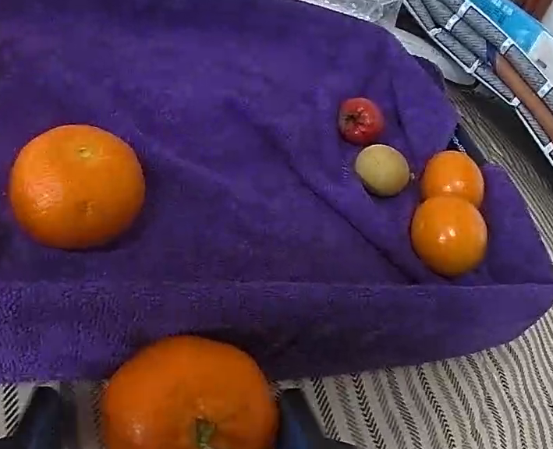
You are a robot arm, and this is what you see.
The camera is separated from the orange at (x=189, y=419) by 91 mm.
The camera is separated from the purple towel at (x=176, y=79) by 216 mm.
For point (x=189, y=12) versus the yellow-green fruit at (x=383, y=170), the deeper object is point (x=189, y=12).
The distance separating the yellow-green fruit at (x=383, y=170) and the small red fruit at (x=359, y=119) is roughly 37 mm.
Along the camera's viewing axis, the small red fruit at (x=359, y=119) is 232 mm out.
Point (x=409, y=39) has a depth from the camera of 347 mm.
